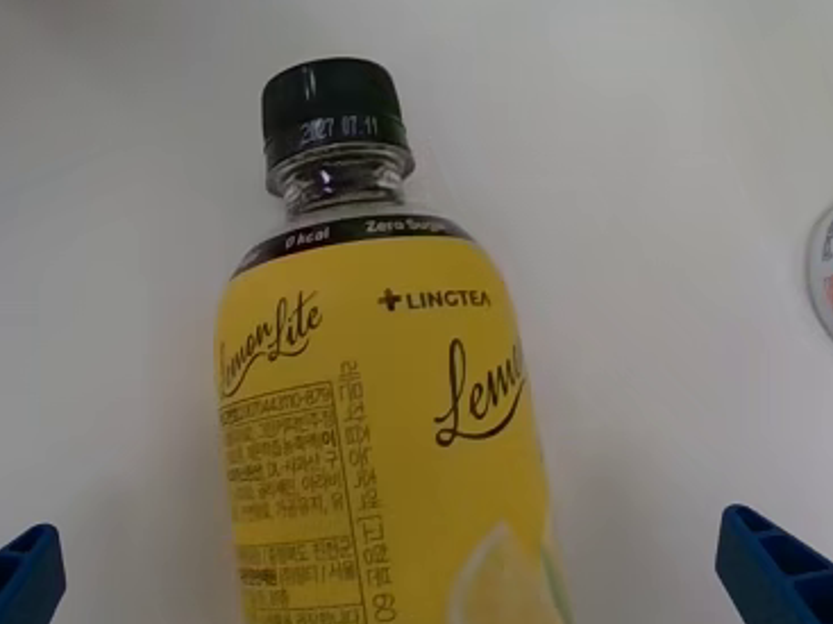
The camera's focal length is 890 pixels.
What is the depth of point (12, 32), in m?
0.219
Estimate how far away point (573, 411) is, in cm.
22.9
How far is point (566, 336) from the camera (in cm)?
23.4
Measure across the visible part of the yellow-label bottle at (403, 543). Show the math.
Real size ~ 5.7 cm
Opposite edges: (240, 565), (548, 525)
Size in pixels = sqrt((548 - 240)**2 + (565 - 525)**2) = 311 px
